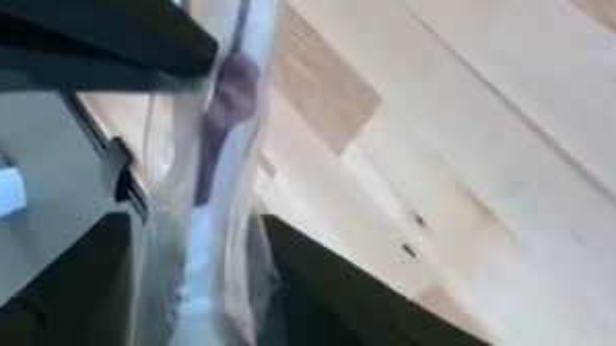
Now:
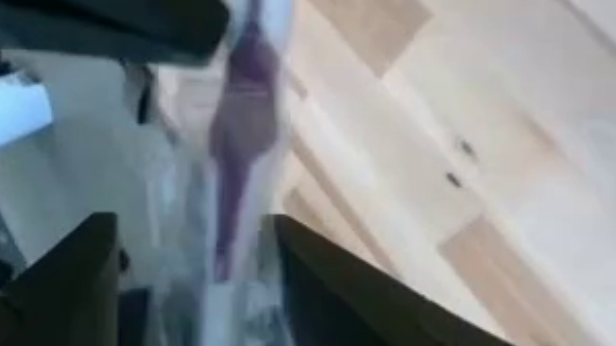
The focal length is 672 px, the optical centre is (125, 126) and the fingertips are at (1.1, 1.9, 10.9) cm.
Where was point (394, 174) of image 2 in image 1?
[358, 246]
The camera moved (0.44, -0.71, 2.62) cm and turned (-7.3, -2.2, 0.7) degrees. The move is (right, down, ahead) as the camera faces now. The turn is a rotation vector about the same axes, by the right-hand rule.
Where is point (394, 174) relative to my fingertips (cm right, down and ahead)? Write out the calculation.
Same point in image 1: (358, 246)
Lens distortion: small
Corrected for the turn = (358, 246) rotated by (7.3, 2.2, -0.7) degrees = (385, 157)
Disparity in y = 157 - 174 = -17 px
Pixels from centre = 157 - 126 = 31 px
Depth = (focal length * move down - pixels from centre * move ahead) / disparity = (672 * (-0.71) - 31 * 2.62) / (-17) = (-477.12 - 81.22) / (-17) = -558.34 / (-17) = 32.8 cm
Right of the camera = (x - centre x) * depth / focal length = (394 - 125) * 32.8 / 672 = 13.1 cm
Down from the camera = (y - centre y) * depth / focal length = (174 - 126) * 32.8 / 672 = 2.3 cm
Offset = (right, down, depth) - fingertips = (13.1, 2.3, 32.8) - (1.1, 1.9, 10.9) = (12.0, 0.4, 21.9) cm
Is that point where the fingertips would close? no
